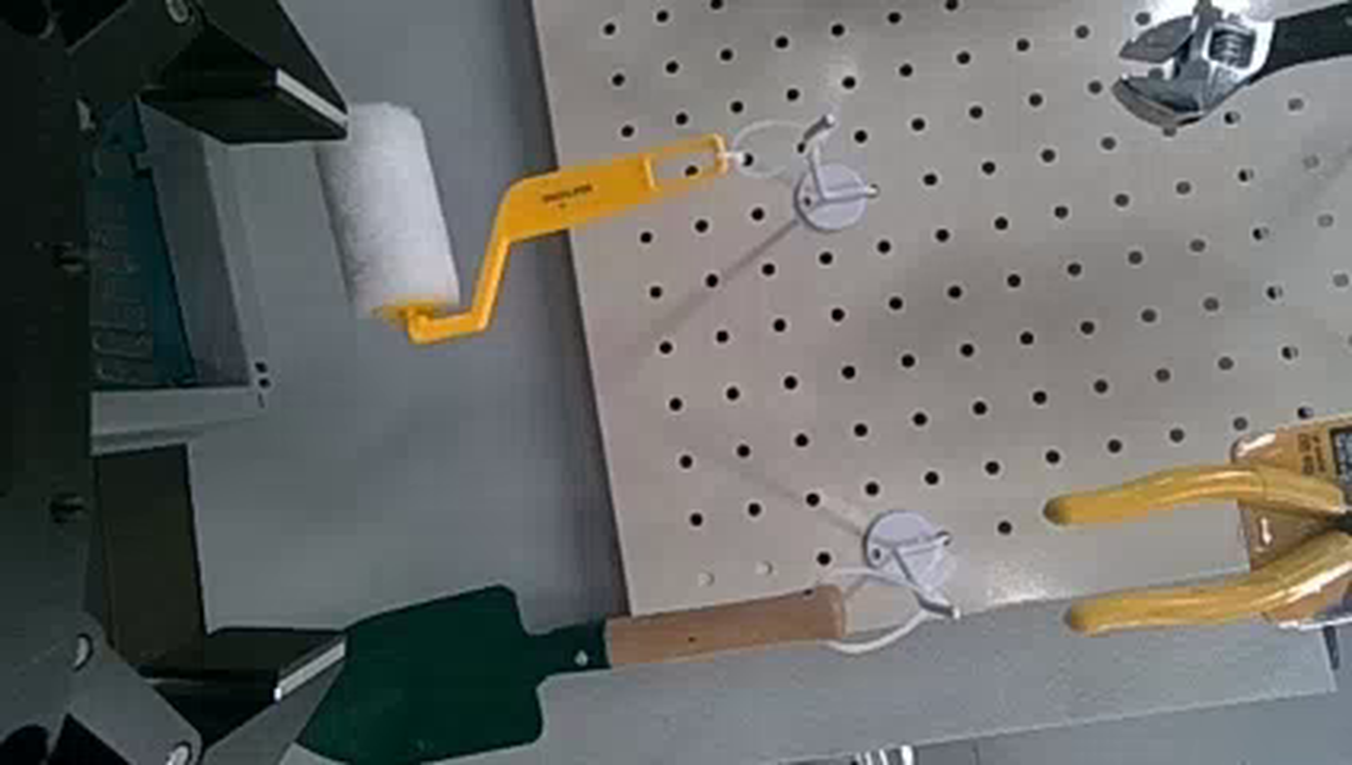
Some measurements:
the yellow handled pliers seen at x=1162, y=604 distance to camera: 24 cm
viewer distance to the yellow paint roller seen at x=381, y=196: 26 cm
